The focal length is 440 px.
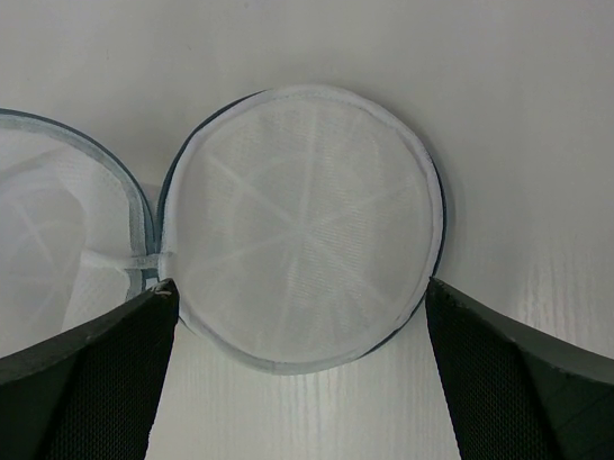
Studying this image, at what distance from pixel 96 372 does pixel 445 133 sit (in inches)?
8.21

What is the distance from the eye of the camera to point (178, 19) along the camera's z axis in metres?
0.31

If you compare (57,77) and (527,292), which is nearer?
(527,292)

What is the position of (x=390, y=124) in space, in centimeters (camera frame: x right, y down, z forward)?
(4.7, -6.0, 24.8)

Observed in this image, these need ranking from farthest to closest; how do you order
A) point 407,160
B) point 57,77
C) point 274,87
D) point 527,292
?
point 57,77 > point 274,87 > point 407,160 > point 527,292

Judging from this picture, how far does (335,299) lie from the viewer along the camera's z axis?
255 mm

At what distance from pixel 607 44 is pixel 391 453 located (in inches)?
9.42

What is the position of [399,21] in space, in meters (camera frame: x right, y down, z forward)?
(0.054, -0.120, 0.252)

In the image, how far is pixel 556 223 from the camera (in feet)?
0.72

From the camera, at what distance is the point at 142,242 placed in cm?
23.4

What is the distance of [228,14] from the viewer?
29.4cm

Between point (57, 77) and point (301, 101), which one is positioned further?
point (57, 77)

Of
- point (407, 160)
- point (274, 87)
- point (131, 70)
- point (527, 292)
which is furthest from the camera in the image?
point (131, 70)

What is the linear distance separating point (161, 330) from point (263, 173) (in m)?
0.15

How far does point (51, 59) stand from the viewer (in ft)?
1.15

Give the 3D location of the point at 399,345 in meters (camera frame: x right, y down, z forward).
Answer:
(0.051, 0.064, 0.243)

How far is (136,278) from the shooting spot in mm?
236

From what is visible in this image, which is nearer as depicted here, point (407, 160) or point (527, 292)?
point (527, 292)

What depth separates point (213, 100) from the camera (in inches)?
11.57

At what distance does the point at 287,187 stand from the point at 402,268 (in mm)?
83

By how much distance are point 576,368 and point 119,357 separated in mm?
94

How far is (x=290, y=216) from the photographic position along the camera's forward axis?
0.875 feet

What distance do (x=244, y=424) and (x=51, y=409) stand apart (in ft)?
0.71
